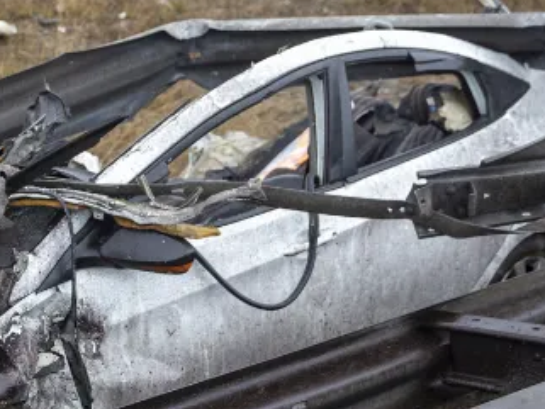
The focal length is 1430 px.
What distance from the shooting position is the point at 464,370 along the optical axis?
19.0 feet

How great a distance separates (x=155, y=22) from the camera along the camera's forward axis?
1241 centimetres

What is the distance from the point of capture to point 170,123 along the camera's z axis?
582 centimetres

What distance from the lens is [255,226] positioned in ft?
19.1

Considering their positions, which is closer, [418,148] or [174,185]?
[174,185]

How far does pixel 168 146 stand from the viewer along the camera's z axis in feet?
18.8

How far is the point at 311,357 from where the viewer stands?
5.54 meters

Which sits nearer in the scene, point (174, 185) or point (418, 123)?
point (174, 185)

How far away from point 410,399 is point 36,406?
1512 mm

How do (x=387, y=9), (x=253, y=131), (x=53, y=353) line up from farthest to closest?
(x=387, y=9)
(x=253, y=131)
(x=53, y=353)

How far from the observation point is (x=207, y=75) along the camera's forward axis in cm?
752

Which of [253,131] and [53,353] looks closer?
[53,353]

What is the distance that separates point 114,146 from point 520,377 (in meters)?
4.76

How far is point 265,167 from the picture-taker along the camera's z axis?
24.8ft

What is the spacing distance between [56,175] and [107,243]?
1.97 feet

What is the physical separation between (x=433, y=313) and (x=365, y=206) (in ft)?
2.85

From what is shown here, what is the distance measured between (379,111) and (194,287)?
2526 millimetres

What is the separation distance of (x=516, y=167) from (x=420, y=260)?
668 millimetres

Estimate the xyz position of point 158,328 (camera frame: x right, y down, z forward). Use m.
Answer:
(-0.43, 0.47, 5.45)

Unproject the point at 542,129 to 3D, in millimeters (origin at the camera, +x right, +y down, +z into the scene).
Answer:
(1311, -364, 7230)

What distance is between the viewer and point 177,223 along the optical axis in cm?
509

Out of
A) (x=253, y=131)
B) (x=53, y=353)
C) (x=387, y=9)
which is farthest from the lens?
(x=387, y=9)

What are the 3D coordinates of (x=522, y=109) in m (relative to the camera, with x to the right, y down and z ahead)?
(1.21, -0.46, 7.23)
